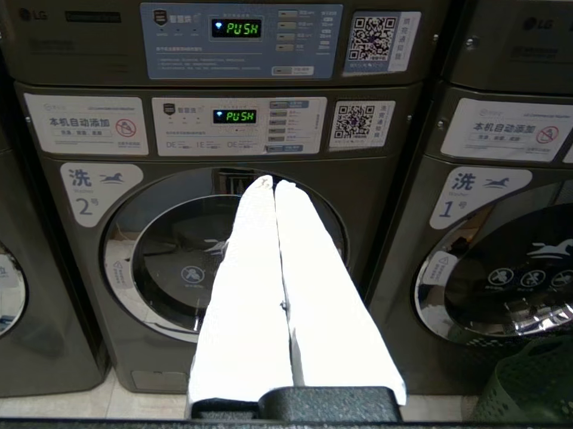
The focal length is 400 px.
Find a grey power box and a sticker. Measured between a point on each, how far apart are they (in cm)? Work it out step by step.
Grey power box: pixel (79, 42), depth ~ 55.5 cm
Sticker: pixel (501, 130), depth ~ 66.0 cm
Difference across the image ~ 67.6 cm
Depth difference = 66.0 - 55.5 = 10.5 cm
Distance = sqrt(difference across the image**2 + depth difference**2) = sqrt(67.6**2 + 10.5**2) = 68.4 cm
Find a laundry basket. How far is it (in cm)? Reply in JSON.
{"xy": [554, 383], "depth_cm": 117.9}
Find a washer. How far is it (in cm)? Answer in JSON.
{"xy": [498, 276], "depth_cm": 90.0}
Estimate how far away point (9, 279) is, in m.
0.881
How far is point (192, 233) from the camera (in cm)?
82.2
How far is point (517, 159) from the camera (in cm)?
69.2
